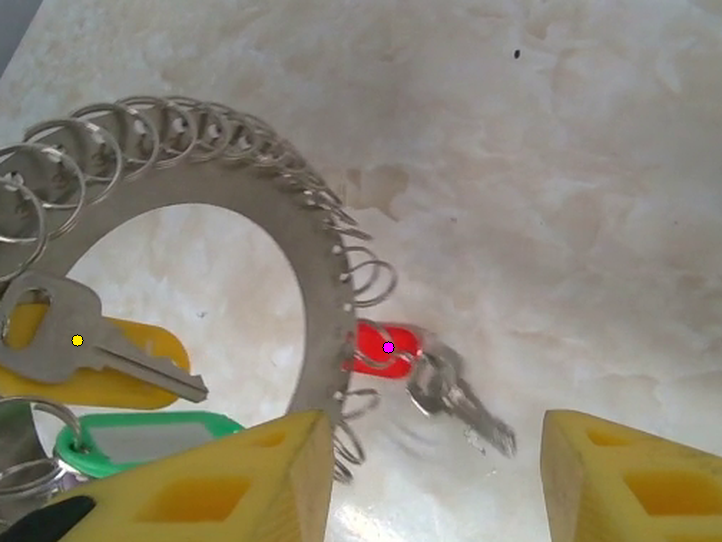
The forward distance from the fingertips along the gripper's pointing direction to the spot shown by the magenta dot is 13.1 cm.
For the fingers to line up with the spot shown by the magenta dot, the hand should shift 2.0 cm left.
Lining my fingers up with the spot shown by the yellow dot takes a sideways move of 8.5 cm left.
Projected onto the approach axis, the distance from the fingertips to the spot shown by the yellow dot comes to 3.8 cm.
